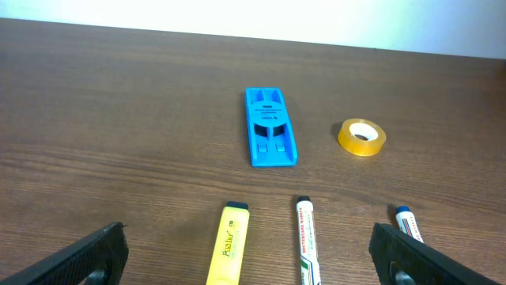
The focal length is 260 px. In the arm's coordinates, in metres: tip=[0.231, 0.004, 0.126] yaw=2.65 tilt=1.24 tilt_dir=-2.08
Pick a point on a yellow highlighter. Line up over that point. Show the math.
Yellow highlighter: at (231, 238)
Spot straight below the gripper: below the picture
Offset right in the picture ≈ -0.011 m
Offset up in the picture ≈ 0.061 m
Picture right, in the arm's axes = (cos(yaw), sin(yaw)) = (cos(2.65), sin(2.65)) = (-0.882, 0.472)
Picture up, in the arm's axes = (-sin(yaw), cos(yaw)) = (-0.472, -0.882)
Move = offset right · picture right + offset up · picture up = -0.011 · (-0.882, 0.472) + 0.061 · (-0.472, -0.882) = (-0.019, -0.059) m
New position = tip + move = (0.231, 0.004) + (-0.019, -0.059) = (0.212, -0.055) m
Length of the move = √((-0.019)² + (-0.059)²) = 0.062 m
Lined up before moving (within 0.02 m)? 0.062 ≥ 0.02, so no
